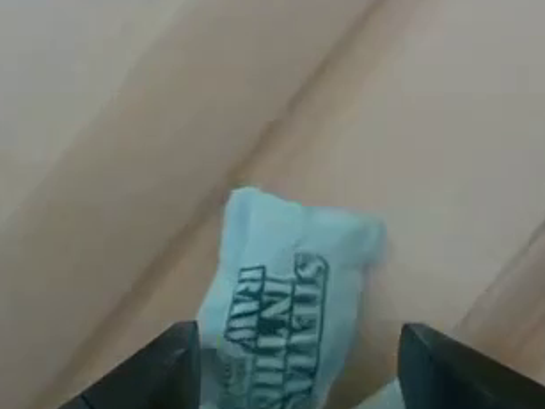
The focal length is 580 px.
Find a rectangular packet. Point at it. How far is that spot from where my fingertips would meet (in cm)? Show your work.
Where the fingertips would meet: at (303, 348), depth ≈ 11.0 cm
Rectangular packet: at (277, 312), depth ≈ 11.0 cm
Forward = object depth - fingertip depth = 11.0 - 11.0 = 0.0 cm
Right of the fingertips ≈ -0.5 cm
Down from the fingertips ≈ -0.7 cm
Total distance = sqrt(forward^2 + right^2 + down^2) = sqrt(0.0^2 + (-0.5)^2 + (-0.7)^2) = 0.9 cm
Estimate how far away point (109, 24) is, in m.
0.125
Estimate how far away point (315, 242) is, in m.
0.114
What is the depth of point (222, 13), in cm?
12.2
